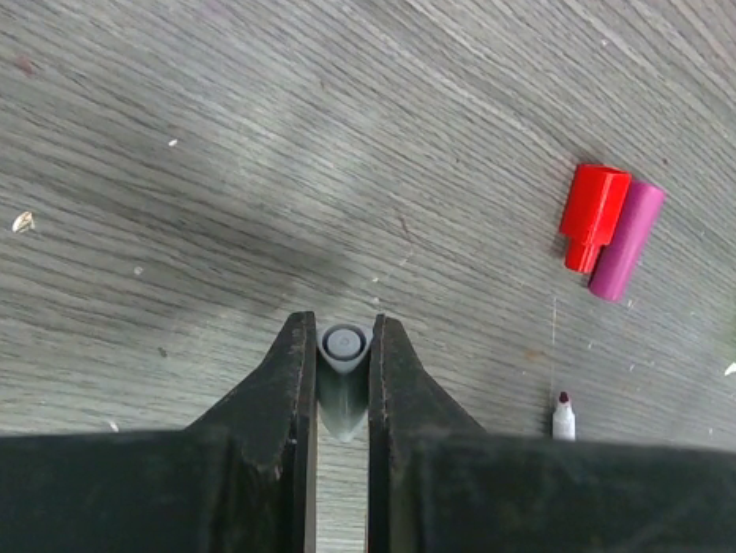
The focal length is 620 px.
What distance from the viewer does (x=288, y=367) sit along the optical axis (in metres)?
0.106

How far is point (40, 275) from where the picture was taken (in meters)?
0.129

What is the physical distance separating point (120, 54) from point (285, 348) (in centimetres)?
6.7

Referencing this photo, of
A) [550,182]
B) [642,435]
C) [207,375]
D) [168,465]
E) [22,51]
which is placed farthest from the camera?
[642,435]

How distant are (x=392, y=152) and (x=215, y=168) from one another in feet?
0.153

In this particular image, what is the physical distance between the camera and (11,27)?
109mm

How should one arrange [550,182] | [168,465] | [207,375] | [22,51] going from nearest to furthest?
1. [168,465]
2. [22,51]
3. [207,375]
4. [550,182]

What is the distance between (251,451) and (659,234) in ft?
0.675

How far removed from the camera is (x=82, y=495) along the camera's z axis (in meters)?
0.032

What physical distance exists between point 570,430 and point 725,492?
22.0 cm

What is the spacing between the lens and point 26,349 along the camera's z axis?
0.438ft

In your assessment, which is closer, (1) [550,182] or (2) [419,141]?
(2) [419,141]

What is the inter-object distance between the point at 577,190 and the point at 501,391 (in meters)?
0.075

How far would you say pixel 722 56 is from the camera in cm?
21.0

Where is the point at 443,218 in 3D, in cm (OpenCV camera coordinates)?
(2.1, -1.7, 17.7)

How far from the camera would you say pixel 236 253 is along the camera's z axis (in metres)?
0.149

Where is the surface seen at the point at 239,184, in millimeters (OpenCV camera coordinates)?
(-30, -22, 143)

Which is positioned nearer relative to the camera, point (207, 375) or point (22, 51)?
point (22, 51)

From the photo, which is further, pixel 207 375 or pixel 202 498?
pixel 207 375

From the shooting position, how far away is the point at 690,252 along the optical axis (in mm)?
248

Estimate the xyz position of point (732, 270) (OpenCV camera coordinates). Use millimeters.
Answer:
(156, -2, 269)

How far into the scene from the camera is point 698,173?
0.754 feet

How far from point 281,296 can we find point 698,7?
0.525ft
